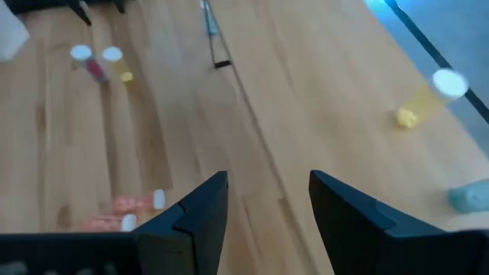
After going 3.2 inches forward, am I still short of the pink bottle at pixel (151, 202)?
Yep.
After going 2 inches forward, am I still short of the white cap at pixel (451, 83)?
Yep.
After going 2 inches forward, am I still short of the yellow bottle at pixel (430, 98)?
Yep.
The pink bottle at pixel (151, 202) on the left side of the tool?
Yep.
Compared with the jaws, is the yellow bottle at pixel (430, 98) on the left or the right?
right
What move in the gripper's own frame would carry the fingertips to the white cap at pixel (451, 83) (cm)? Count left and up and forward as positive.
(-14.8, 2.8, 9.9)
